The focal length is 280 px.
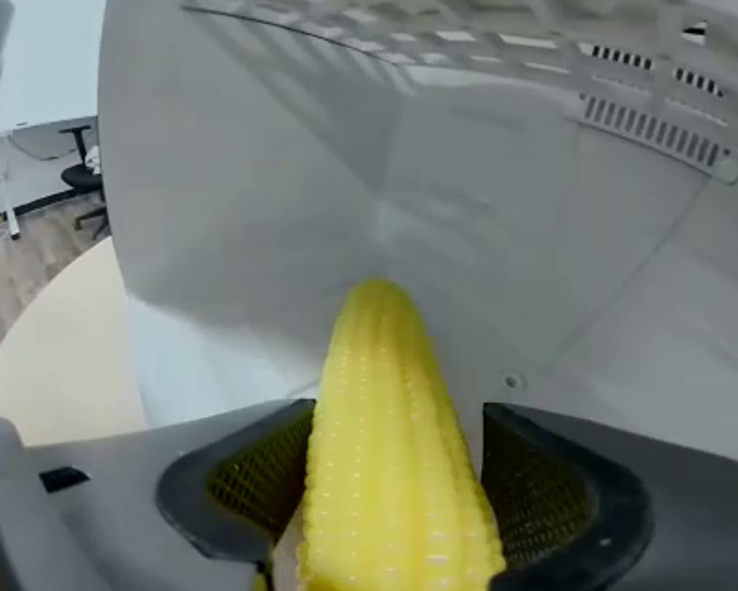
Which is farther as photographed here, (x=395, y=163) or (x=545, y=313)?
(x=395, y=163)

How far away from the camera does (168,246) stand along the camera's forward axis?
0.489 feet

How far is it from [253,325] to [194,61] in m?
0.146

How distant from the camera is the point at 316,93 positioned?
0.154m

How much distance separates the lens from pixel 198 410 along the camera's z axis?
0.354ft

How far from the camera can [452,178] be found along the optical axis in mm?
186

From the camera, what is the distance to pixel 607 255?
0.122 meters

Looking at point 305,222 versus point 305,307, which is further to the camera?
point 305,222

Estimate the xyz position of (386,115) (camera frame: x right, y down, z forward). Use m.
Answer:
(0.012, -0.142, 0.193)

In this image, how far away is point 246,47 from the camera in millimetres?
113

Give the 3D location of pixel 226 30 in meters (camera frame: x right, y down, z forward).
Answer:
(-0.079, -0.136, 0.102)

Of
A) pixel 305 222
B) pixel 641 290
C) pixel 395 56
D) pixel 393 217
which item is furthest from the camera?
pixel 393 217

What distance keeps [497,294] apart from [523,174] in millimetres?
82

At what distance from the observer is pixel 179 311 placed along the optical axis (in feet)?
0.488

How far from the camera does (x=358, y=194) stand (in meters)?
0.225

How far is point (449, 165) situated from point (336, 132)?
86 mm

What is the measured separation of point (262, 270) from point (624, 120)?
0.241 m

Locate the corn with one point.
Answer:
[390,497]
